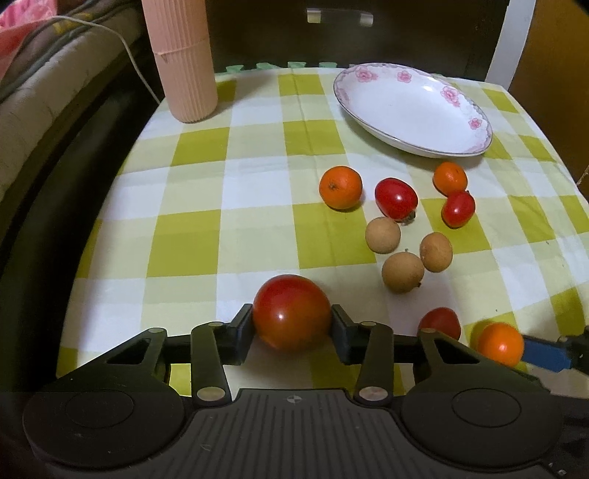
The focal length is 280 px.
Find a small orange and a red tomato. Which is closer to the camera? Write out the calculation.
Small orange: at (340, 185), depth ≈ 19.3 cm
Red tomato: at (291, 315), depth ≈ 12.7 cm
Comparison: 12.7 < 19.3
Answer: red tomato
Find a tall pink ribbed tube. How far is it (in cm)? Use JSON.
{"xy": [180, 49], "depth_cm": 19.0}
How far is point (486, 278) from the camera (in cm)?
18.2
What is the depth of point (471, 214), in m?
0.20
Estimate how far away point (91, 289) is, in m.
0.17
